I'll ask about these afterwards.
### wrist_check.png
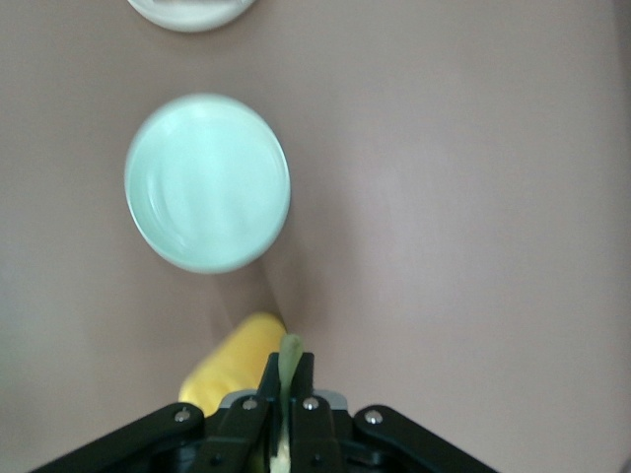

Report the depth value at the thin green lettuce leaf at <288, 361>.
14.3 centimeters
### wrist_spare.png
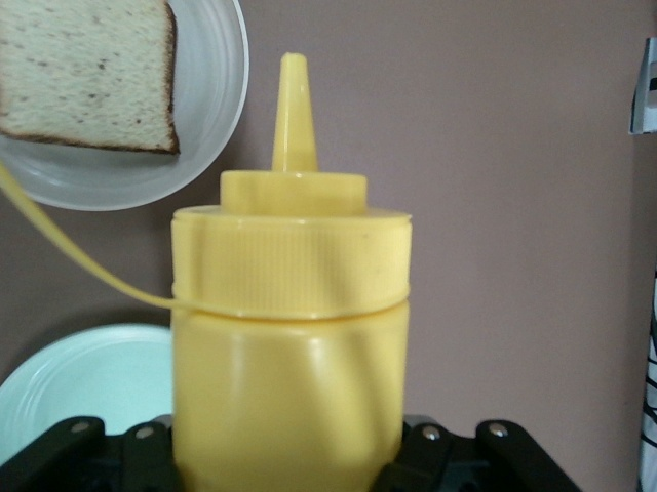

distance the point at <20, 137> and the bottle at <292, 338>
27.4 centimeters
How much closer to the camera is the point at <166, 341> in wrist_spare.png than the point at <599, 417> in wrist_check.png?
14.3 centimeters
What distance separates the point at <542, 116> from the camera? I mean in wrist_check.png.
42.3 centimeters
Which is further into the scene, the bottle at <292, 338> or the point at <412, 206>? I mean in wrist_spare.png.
The point at <412, 206>
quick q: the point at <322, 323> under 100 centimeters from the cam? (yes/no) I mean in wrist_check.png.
Yes
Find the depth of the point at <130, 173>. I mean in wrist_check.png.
45.0 centimeters
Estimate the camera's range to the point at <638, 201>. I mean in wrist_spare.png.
38.3 centimeters
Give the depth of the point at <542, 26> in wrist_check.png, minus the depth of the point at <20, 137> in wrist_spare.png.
16.3 centimeters
